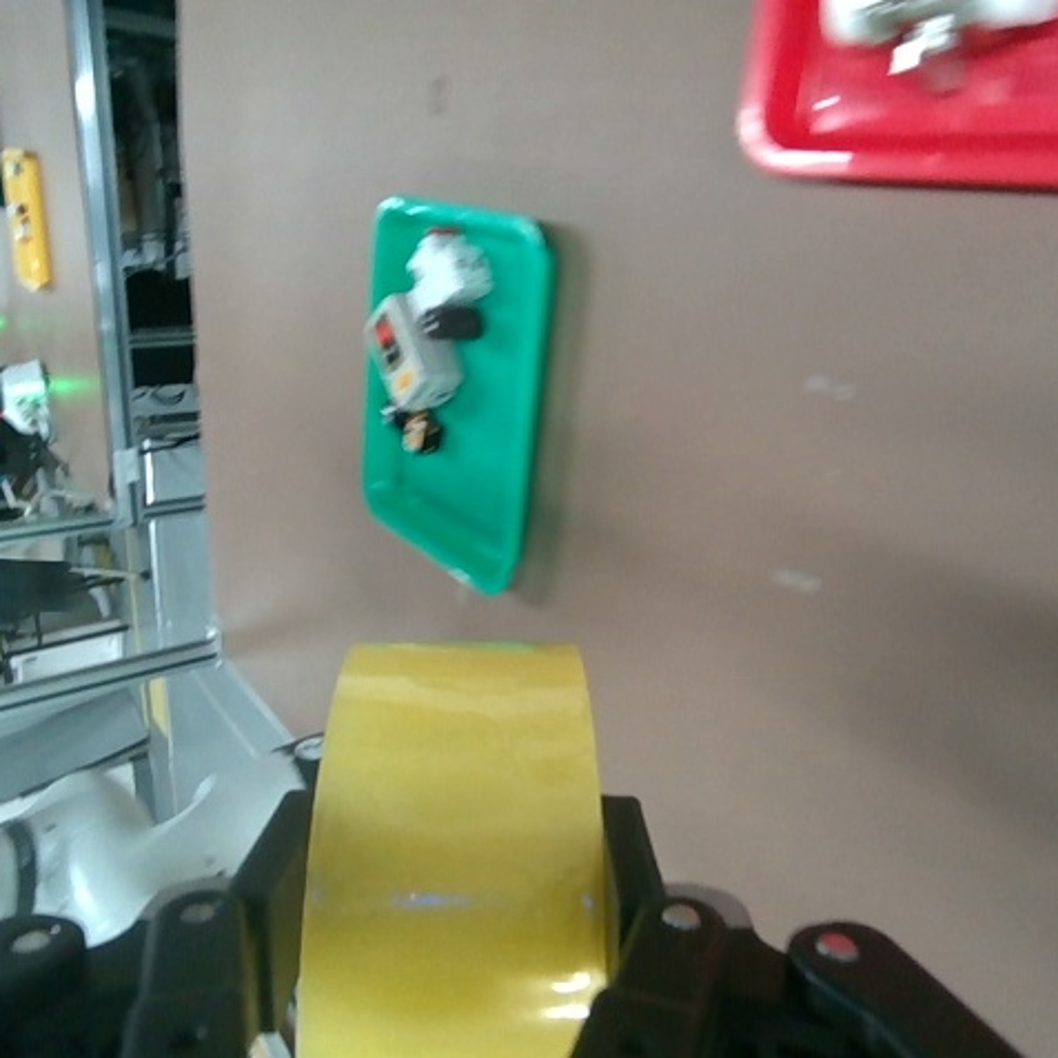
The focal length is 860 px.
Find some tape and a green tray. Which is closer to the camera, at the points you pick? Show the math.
Tape: at (458, 930), depth ≈ 13.0 cm
Green tray: at (458, 502), depth ≈ 85.4 cm
Compare the depths: 13.0 < 85.4
Closer: tape
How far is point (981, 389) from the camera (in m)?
0.454
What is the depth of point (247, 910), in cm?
12.0
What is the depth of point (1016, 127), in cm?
41.6
